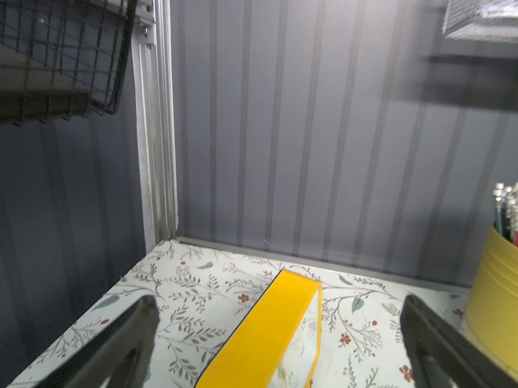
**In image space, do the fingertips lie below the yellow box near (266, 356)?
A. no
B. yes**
A

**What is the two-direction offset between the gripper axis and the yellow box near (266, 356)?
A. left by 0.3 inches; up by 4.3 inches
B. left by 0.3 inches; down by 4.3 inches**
B

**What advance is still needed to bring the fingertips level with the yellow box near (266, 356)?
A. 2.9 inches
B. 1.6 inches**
B

